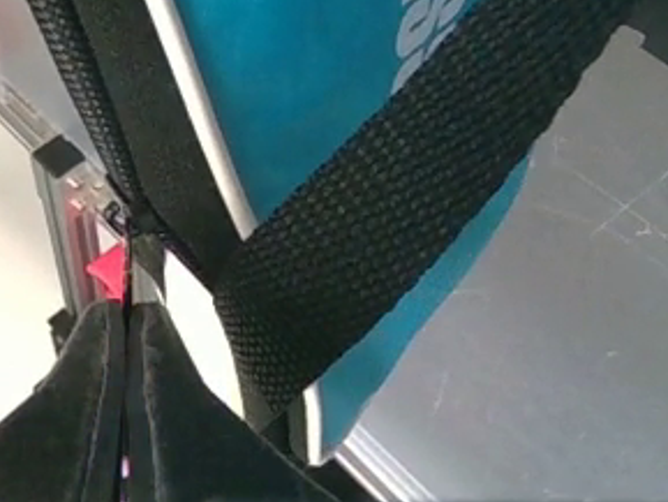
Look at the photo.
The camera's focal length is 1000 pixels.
* **distance from the point at (130, 102) to the point at (611, 334) (mm):** 305
* **camera range to the point at (574, 165) (mm):** 355
* **the point at (95, 218) depth (from camera) (mm):** 772
* **deeper object, the point at (301, 126) vs the point at (629, 193):** point at (629, 193)
* **the point at (130, 102) distance from lens (mm):** 126
* **the point at (611, 334) camera distance (mm):** 400
* **distance from camera to the point at (558, 186) (mm):** 367
* **the point at (558, 186) → the point at (301, 126) length (mm):** 231
